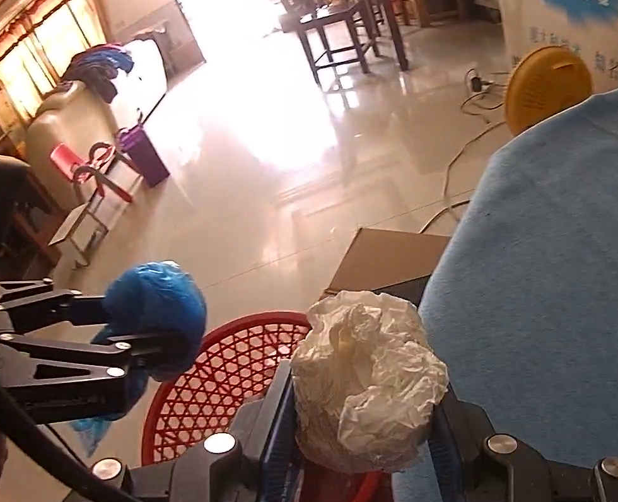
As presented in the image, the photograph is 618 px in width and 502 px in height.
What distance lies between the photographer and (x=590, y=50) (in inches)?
34.64

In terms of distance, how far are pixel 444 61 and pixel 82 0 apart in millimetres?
5136

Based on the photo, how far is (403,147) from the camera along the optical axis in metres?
1.503

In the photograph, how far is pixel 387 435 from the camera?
3.40 inches

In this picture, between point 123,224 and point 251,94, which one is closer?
point 123,224

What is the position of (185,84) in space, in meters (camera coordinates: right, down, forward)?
(-1.476, -1.926, 4.044)

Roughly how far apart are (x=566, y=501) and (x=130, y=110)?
11.847ft

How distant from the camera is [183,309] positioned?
212mm

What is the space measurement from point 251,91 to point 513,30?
2.008 metres

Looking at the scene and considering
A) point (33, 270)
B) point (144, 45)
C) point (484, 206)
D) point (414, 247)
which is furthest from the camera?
point (144, 45)

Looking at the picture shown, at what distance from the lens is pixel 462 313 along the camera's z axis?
235 millimetres

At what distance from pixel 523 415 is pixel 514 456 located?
5.56 inches

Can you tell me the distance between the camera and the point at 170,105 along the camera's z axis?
3.568 metres

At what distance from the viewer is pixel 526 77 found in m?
0.862

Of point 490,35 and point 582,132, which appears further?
point 490,35

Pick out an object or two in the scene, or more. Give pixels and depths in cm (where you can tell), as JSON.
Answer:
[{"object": "red mesh basket", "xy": [217, 378]}, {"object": "crumpled white paper wad", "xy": [369, 384], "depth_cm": 9.6}, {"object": "blue plastic bag", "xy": [156, 308], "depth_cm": 20.6}]

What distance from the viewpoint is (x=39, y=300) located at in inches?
7.41

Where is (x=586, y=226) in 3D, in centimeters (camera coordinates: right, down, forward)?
(20.9, -2.2, 23.9)
